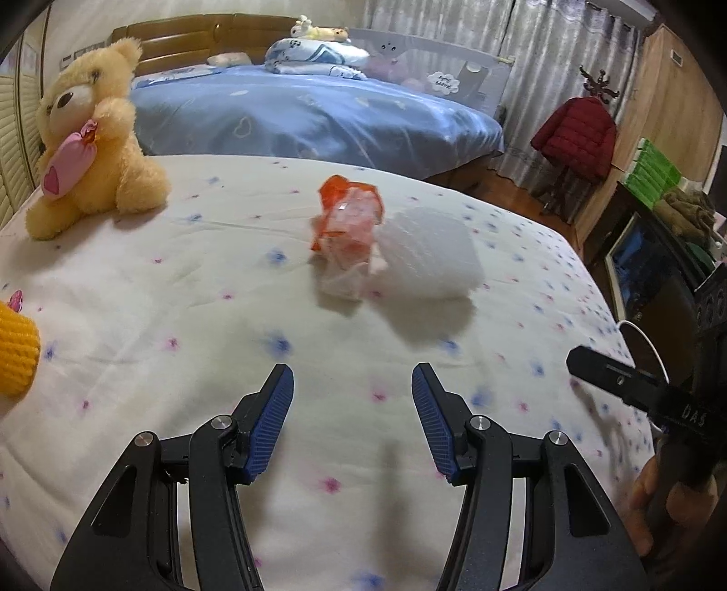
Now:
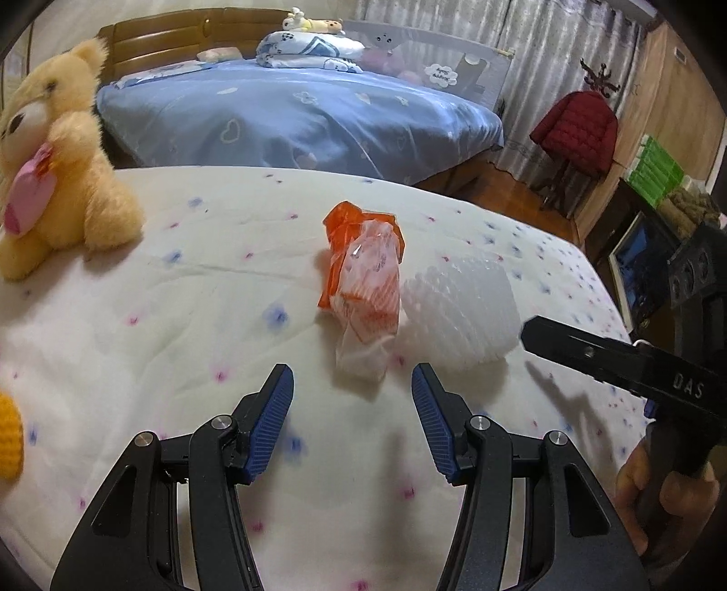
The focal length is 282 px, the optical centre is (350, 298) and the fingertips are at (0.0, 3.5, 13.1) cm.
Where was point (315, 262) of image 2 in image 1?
[311, 223]
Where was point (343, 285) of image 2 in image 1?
[329, 227]
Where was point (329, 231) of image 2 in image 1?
[322, 197]
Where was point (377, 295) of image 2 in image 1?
[354, 229]
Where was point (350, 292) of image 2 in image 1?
[333, 230]
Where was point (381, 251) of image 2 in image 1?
[361, 207]
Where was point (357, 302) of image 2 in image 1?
[338, 236]
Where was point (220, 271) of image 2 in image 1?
[232, 227]
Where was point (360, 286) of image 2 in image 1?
[341, 224]
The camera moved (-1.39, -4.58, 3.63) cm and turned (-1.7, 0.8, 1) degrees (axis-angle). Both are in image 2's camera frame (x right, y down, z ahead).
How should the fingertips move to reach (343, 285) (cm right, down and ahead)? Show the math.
Same point in image 1: (329, 227)
Lens distortion: small
Without the rotation = (329, 227) rotated by (1.7, -0.8, -1) degrees = (324, 218)
Shift in y = 218 - 285 = -67 px
Pixels from centre = 218 - 298 = -80 px
Depth = (focal length · move down - pixels from centre · move ahead) / shift = (282 · (-4.58) - (-80) · 3.63) / (-67) = (-1291.56 - (-290.4)) / (-67) = -1001.16 / (-67) = 14.9 cm
Right of the camera = (x - centre x) · depth / focal length = (343 - 350) · 14.9 / 282 = -0.4 cm
Down from the camera = (y - centre y) · depth / focal length = (285 - 298) · 14.9 / 282 = -0.7 cm
From the fingertips = (right, down, depth) - fingertips = (-0.4, -0.7, 14.9) - (0.0, 3.5, 13.1) = (-0.4, -4.2, 1.8) cm
Between the fingers? no
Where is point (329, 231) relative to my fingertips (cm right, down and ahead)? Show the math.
Same point in image 1: (322, 197)
Lens distortion: too large to triangulate
Depth ≈ 18.5 cm
Right of the camera = (x - centre x) · depth / focal length = (329 - 350) · 18.5 / 282 = -1.4 cm
Down from the camera = (y - centre y) · depth / focal length = (231 - 298) · 18.5 / 282 = -4.4 cm
From the fingertips = (right, down, depth) - fingertips = (-1.4, -4.4, 18.5) - (0.0, 3.5, 13.1) = (-1.4, -7.9, 5.4) cm
Between the fingers? no
